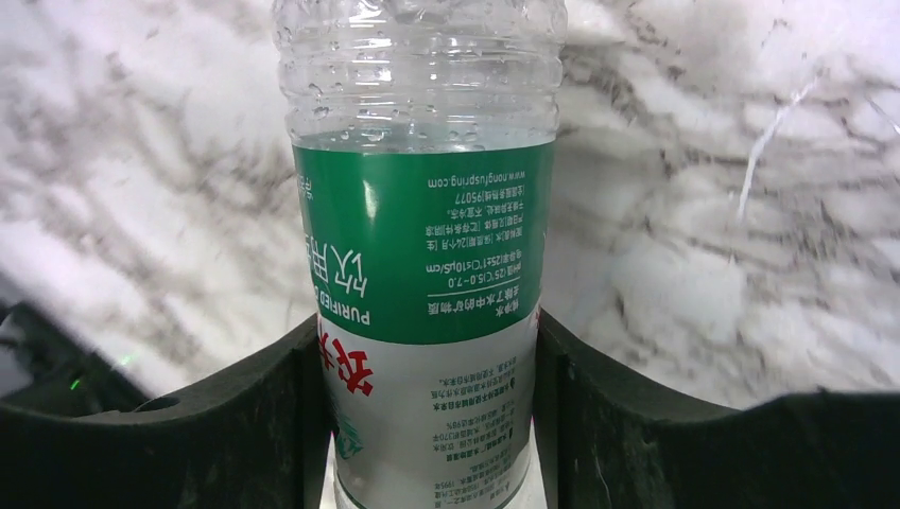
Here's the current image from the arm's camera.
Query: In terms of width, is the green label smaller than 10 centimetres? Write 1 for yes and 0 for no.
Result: 1
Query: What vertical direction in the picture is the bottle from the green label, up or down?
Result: up
